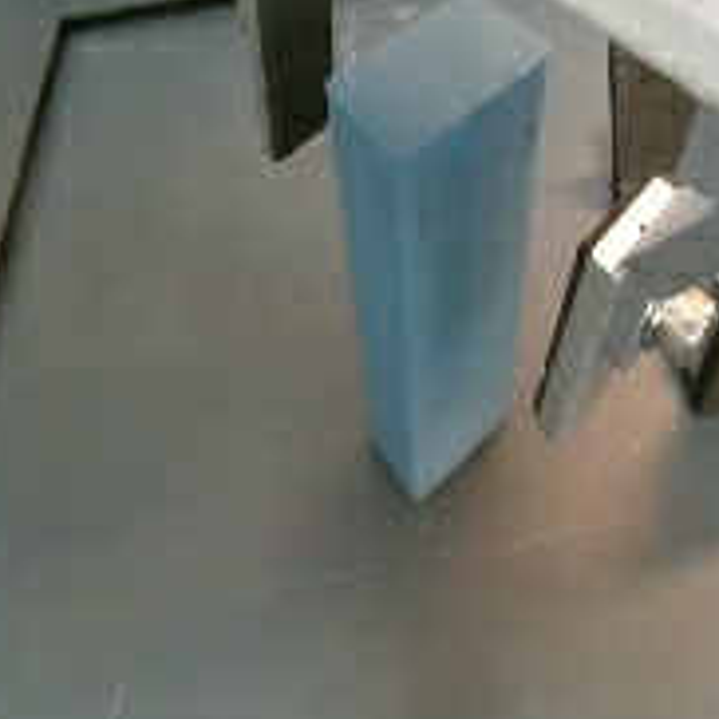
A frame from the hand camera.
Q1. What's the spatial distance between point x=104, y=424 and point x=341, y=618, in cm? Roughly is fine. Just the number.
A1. 10

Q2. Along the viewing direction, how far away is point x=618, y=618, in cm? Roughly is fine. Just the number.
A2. 17

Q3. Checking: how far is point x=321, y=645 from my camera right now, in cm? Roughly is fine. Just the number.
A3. 17

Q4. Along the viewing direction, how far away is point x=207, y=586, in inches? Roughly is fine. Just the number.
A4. 7

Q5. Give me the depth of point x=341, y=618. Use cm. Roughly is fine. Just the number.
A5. 18

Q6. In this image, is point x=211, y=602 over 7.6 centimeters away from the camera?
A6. yes

